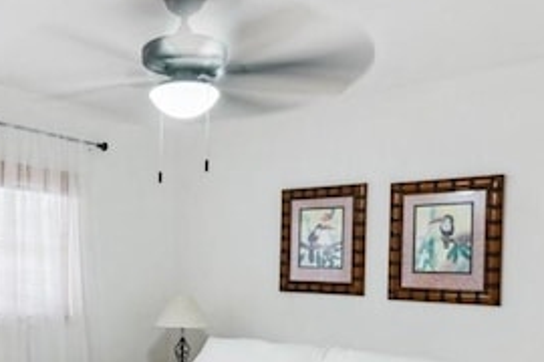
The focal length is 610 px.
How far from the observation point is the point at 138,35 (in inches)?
104

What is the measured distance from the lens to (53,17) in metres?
2.44

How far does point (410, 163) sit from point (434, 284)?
2.12ft

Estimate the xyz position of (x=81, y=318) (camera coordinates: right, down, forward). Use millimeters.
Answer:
(-1146, 828, 3475)

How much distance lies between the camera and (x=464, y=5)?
8.65 ft

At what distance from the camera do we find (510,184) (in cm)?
323

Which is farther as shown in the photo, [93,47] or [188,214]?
[188,214]

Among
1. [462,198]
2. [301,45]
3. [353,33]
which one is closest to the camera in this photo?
[353,33]

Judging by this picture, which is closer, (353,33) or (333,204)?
(353,33)

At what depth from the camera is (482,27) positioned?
9.34 ft

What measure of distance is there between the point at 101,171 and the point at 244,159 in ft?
3.05

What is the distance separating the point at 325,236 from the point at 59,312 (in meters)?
1.62

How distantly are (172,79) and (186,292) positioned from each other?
7.88 ft

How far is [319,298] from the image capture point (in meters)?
3.65

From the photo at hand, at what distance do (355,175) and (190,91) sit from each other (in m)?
1.72

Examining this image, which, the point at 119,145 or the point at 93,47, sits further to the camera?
the point at 119,145

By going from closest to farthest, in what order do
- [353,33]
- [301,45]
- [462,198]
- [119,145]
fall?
1. [353,33]
2. [301,45]
3. [462,198]
4. [119,145]

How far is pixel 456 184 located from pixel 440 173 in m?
0.11

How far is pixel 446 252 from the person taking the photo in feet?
10.9

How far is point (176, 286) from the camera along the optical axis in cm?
428

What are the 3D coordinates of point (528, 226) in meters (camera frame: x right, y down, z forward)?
(1.14, 0.24, 3.16)

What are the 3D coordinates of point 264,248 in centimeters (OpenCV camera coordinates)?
(-6, 43, 391)

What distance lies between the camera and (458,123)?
11.1ft
